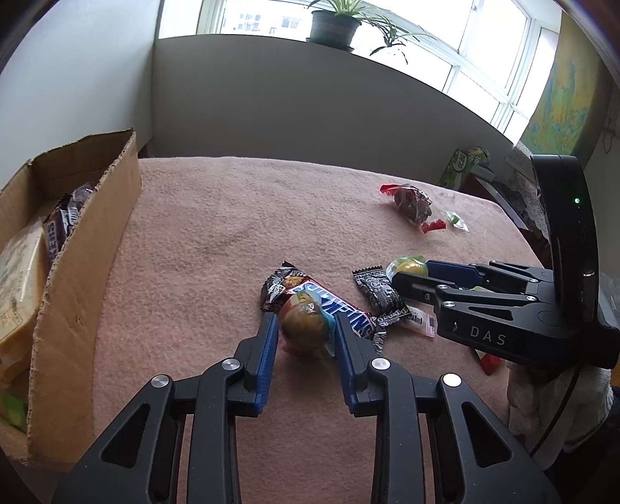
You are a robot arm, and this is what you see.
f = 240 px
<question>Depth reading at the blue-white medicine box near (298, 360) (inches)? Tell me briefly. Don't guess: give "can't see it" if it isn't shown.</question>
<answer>can't see it</answer>
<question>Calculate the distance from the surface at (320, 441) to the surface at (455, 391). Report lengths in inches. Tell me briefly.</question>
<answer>Roughly 3.1 in.</answer>
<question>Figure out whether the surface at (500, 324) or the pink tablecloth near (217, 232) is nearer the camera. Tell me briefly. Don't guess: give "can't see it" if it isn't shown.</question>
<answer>The nearer one is the surface at (500, 324).</answer>
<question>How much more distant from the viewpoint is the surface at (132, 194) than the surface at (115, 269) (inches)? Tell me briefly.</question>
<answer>1.4 in, approximately.</answer>
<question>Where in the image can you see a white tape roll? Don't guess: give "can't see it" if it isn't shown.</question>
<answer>can't see it</answer>
